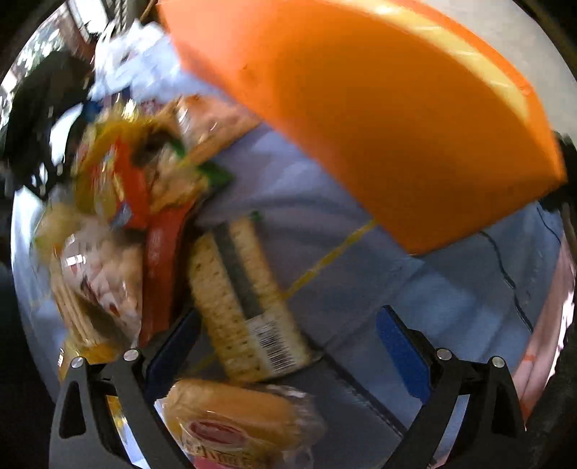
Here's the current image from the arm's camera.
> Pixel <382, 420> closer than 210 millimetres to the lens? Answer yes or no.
Yes.
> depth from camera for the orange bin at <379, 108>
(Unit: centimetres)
6.2
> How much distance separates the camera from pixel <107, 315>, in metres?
0.109
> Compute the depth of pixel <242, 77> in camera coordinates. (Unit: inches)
4.2
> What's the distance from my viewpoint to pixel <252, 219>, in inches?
5.0
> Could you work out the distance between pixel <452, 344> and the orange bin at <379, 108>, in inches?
5.8
